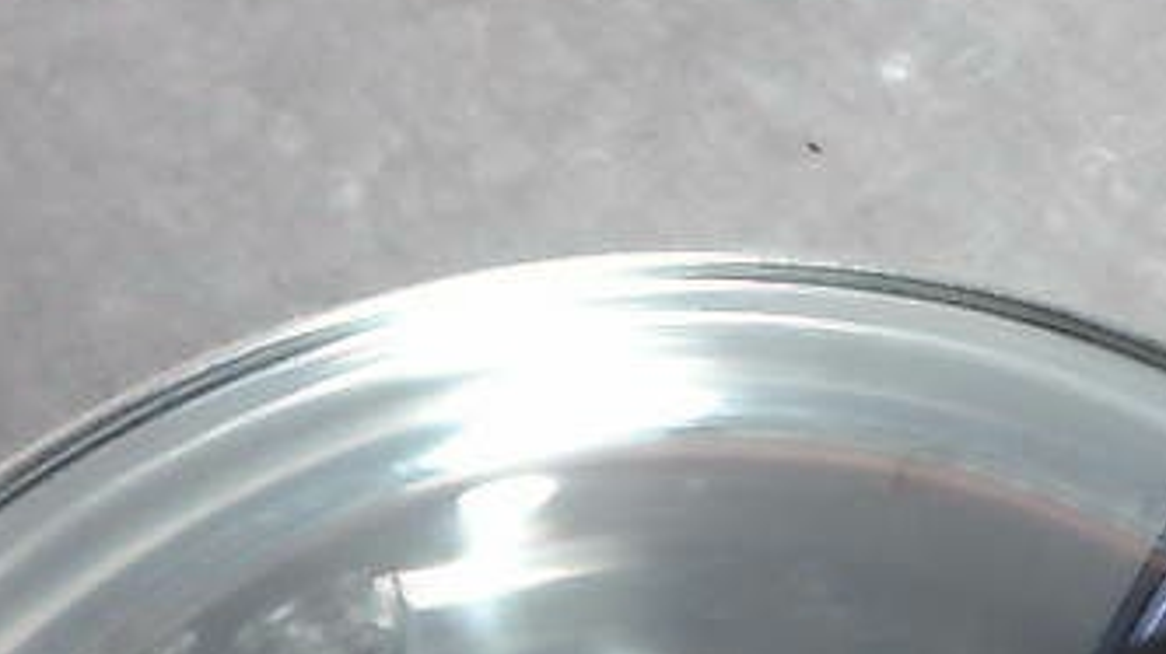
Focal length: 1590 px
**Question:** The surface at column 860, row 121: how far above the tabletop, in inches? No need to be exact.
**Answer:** 0 inches

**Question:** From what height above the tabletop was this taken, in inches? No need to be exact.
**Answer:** 12 inches

